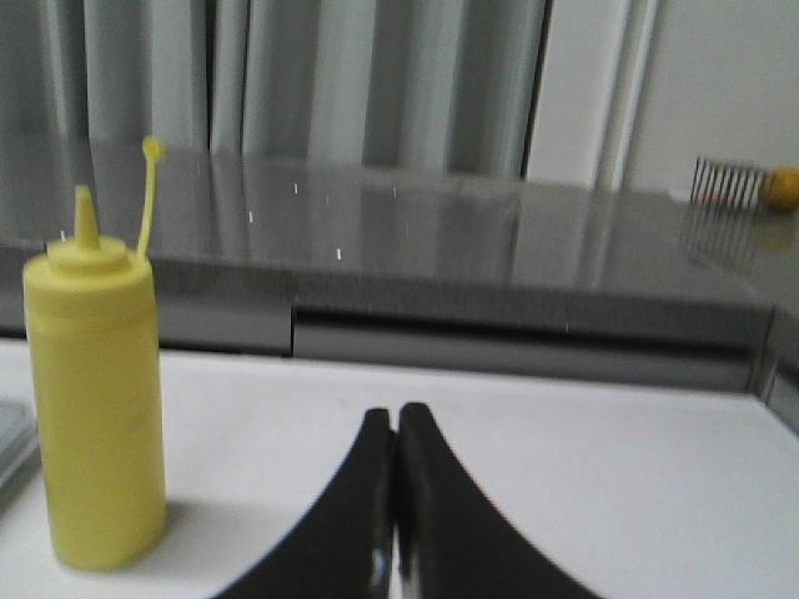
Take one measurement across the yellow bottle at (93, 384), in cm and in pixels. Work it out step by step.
Actual span ≈ 20.2 cm
Edges: (92, 205), (96, 569)
Span in pixels = √((96 - 92)² + (569 - 205)²) = 364 px
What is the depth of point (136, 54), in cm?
111.9
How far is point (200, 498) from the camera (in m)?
0.41
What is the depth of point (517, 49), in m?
1.10
